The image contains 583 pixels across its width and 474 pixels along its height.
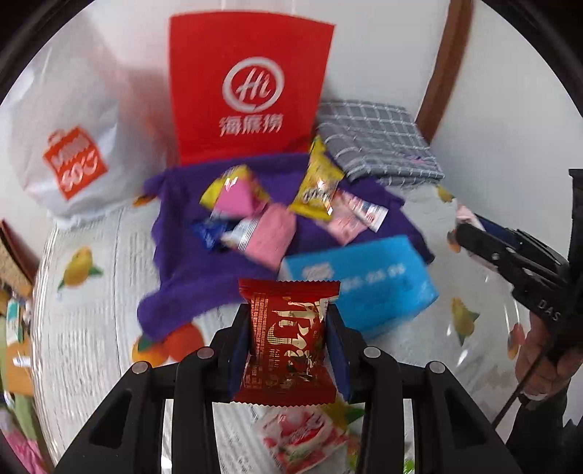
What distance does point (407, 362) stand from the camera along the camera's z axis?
8.08 inches

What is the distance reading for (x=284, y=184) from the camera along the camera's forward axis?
346mm

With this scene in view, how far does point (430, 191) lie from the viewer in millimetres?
436

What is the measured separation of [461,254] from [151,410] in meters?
0.46

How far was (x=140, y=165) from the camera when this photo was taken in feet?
0.83

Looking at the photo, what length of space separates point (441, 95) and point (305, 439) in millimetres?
837

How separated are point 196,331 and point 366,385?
7.23 inches

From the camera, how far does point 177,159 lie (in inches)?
13.03

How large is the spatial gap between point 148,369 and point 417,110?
81.8 cm

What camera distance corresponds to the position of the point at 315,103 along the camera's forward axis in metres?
0.30

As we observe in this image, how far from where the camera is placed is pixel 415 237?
274mm

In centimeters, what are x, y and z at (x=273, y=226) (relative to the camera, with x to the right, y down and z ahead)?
(-1.4, -2.7, 22.6)

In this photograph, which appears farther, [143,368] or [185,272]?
[185,272]

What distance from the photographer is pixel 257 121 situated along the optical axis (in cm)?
29.4

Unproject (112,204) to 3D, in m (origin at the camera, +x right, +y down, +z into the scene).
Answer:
(-0.273, -0.076, 0.264)

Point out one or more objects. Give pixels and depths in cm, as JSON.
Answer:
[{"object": "dark red snack packet", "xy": [287, 339], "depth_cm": 10.3}]

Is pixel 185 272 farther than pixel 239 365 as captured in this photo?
Yes

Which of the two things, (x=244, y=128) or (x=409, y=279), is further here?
(x=244, y=128)
